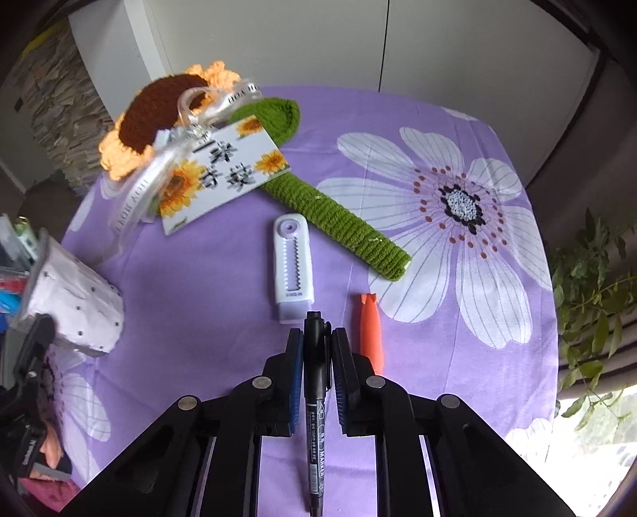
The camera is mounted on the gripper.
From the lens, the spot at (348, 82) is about 42.5 cm away.
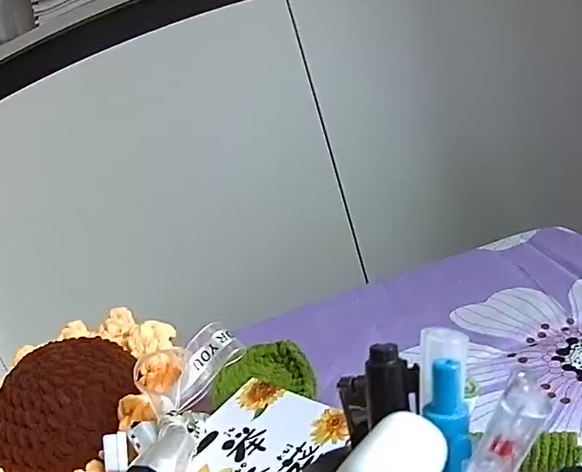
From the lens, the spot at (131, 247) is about 64.1 cm away.
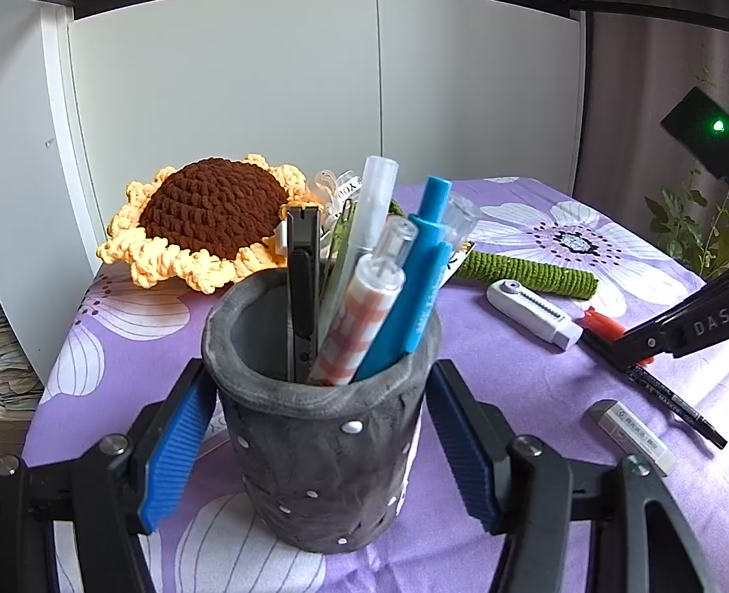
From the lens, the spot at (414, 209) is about 43.5 cm away.
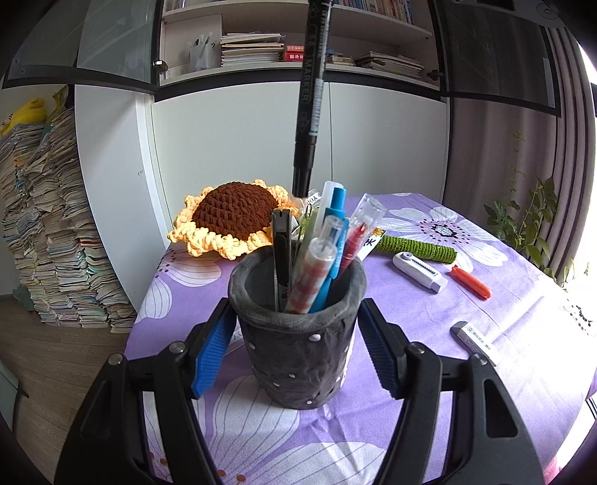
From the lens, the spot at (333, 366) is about 10.9 cm away.
